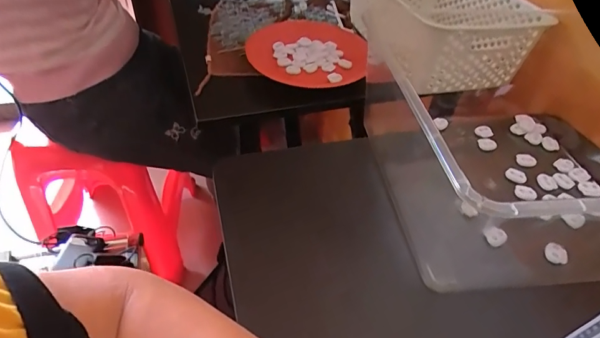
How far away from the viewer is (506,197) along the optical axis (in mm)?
432

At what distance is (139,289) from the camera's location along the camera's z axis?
26.4 centimetres

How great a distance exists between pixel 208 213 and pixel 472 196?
46.19 inches

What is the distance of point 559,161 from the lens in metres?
0.477

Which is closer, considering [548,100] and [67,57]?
[548,100]

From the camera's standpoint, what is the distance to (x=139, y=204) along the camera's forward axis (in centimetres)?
106.9

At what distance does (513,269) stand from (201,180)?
48.77 inches

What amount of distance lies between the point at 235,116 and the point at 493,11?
1.571 ft

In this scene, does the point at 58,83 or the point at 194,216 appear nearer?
the point at 58,83

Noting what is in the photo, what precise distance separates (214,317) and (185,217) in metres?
1.071

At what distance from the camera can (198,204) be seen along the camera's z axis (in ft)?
4.329

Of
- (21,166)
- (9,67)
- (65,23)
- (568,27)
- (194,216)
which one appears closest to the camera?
(568,27)

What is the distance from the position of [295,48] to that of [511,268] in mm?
451

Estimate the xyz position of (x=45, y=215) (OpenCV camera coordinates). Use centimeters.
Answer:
(-63.0, 11.4, 95.2)

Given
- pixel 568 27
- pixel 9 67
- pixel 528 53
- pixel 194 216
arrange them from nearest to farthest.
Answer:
pixel 568 27 → pixel 528 53 → pixel 9 67 → pixel 194 216

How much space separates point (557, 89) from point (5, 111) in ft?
5.806

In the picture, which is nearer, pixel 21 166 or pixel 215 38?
pixel 215 38

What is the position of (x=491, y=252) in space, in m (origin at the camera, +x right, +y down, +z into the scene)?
(0.186, 0.080, 0.378)

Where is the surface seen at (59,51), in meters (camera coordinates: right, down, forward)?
(-0.440, -0.215, 0.692)

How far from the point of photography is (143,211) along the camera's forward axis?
1.100 metres

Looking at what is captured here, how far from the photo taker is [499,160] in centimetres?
47.8

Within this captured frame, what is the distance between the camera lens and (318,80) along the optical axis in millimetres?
593

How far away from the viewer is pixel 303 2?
802mm
